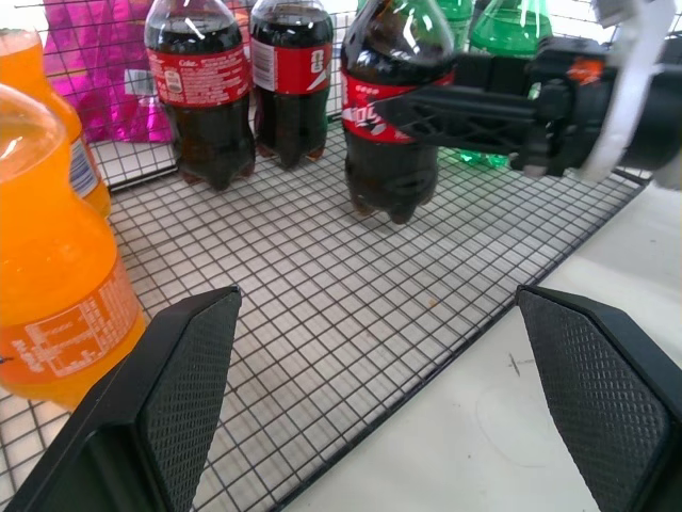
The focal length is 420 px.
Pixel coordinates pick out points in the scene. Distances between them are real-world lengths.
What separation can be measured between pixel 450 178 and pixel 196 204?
0.681 feet

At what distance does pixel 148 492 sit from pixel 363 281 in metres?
0.206

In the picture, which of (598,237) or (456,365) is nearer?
(456,365)

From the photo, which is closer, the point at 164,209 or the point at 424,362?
the point at 424,362

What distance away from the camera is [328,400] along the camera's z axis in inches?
7.97

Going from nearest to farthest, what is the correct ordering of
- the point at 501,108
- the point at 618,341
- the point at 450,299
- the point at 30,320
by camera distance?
the point at 618,341 < the point at 30,320 < the point at 501,108 < the point at 450,299

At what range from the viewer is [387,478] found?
0.580 feet

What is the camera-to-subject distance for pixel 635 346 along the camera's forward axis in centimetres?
6.9

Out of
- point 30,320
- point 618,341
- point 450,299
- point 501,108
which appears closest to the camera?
point 618,341

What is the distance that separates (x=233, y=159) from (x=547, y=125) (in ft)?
0.679

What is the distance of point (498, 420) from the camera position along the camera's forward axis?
0.199 meters

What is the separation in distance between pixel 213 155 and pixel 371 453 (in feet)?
0.718

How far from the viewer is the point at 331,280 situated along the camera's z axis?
0.263 meters

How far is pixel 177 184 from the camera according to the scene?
32.9 cm

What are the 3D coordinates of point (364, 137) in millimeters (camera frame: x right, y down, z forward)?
(14, -67, 234)

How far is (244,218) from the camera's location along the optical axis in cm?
30.3

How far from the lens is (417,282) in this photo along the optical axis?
0.869 ft

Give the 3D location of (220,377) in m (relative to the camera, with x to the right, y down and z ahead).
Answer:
(-0.025, 0.025, 0.089)

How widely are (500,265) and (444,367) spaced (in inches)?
3.82

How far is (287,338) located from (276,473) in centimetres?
7.0

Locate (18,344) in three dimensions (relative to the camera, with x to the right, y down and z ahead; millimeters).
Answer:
(-113, 30, 148)

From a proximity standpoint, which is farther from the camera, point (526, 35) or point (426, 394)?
point (526, 35)

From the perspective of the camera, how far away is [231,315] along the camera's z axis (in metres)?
0.099
